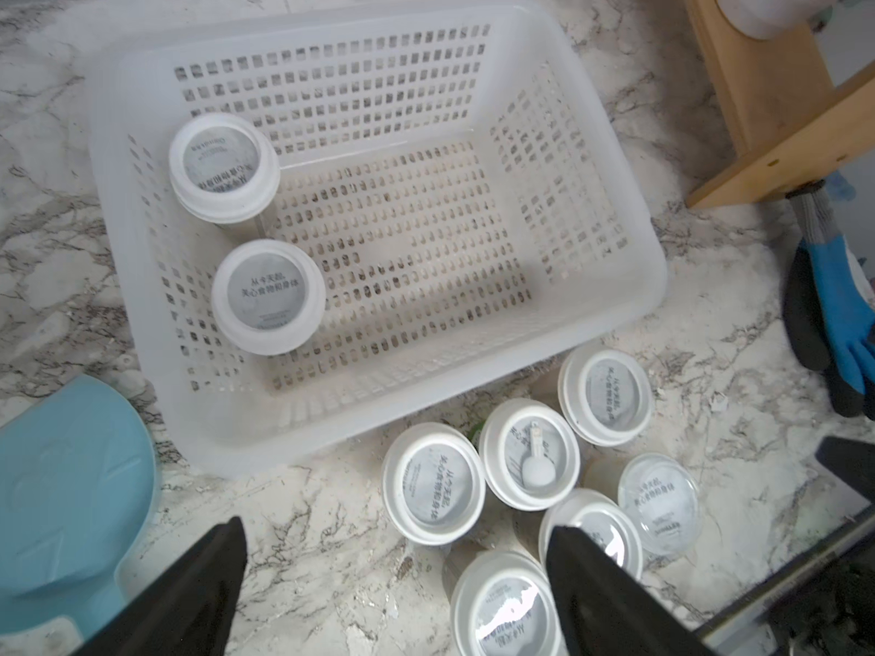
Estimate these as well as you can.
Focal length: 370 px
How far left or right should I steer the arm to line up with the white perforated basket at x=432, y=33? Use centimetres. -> Right 3.0 cm
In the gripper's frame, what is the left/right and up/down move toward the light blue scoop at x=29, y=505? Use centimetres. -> Left 25.4 cm; down 12.6 cm
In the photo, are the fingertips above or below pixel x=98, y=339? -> Below
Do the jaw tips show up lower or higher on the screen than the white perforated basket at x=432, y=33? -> Lower
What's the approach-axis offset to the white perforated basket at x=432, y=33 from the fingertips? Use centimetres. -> 29.8 cm
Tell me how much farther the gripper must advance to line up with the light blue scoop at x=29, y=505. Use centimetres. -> 11.5 cm
